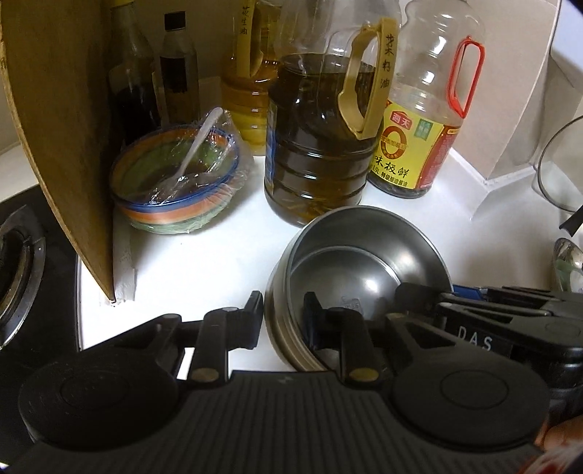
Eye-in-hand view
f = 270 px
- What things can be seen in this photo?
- A metal container, a black gripper, several bottles and jugs, a bowl with plastic on it, and part of a stove.
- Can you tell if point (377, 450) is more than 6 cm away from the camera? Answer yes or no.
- no
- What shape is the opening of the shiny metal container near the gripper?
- Round
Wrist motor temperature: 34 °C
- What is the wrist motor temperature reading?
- 34 °C
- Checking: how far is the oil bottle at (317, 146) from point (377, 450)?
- 20.6 cm
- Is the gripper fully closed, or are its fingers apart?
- Open, with its fingers apart
